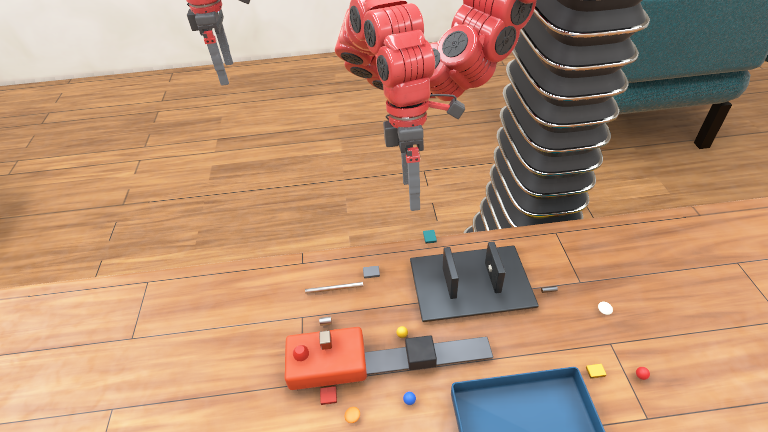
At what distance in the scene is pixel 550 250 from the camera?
107.1 centimetres

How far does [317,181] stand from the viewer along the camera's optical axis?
8.935 feet

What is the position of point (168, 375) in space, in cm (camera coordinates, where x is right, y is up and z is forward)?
(-39.6, -29.3, 90.8)

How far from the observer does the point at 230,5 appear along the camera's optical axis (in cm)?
344.9

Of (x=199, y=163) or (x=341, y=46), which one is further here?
(x=199, y=163)

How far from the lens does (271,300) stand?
1.015 m

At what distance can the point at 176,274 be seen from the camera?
107.6 centimetres

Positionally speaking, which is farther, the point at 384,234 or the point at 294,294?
the point at 384,234

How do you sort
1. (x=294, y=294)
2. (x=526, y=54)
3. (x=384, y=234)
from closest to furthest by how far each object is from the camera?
(x=294, y=294) < (x=526, y=54) < (x=384, y=234)

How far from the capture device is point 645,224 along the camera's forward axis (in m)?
1.109

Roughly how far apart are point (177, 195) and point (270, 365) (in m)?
2.047

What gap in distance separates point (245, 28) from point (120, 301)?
3002 mm

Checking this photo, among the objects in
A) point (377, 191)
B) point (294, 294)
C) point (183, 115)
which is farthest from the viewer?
point (183, 115)

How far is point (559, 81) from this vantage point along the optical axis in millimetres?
1105

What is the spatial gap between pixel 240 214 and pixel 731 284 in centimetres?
214.5

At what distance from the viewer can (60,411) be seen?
0.870 meters

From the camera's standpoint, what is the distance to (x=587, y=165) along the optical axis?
1264mm

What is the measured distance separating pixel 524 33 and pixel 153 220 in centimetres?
212.5

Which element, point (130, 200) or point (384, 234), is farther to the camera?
point (130, 200)

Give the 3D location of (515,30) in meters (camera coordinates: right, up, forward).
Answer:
(0.240, 0.339, 0.904)

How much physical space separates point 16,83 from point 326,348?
13.200ft

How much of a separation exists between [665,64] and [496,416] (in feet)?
6.815

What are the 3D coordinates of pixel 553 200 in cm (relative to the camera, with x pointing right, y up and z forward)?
(46.5, 4.3, 135.8)
